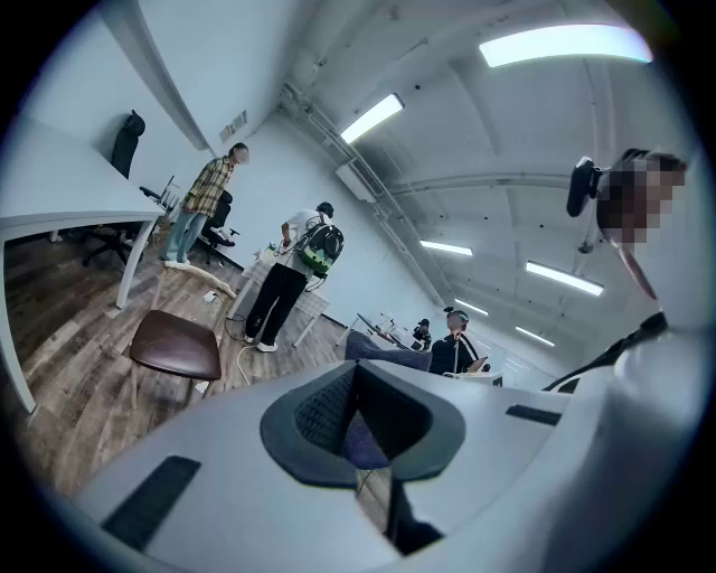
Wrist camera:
Say whether point 430,223 is located less than 19 ft from the camera that shot this. Yes or no?
yes
Find which of point 424,212 and point 418,255 lies farther from the camera.
point 418,255
Tell me if point 262,221 is nearer to the camera than 19 ft. Yes or no?
yes
How far off is point 503,229 from whoever took this picture in feet? Round it.
8 ft
What is the distance between point 273,233 and point 424,212, measured point to point in feet? Round it.
11 ft
How far is point 489,225 from where the picture was taken in feet? Round it.
9 ft
Quick one: depth of point 273,233 in feet? Round it.
10 ft
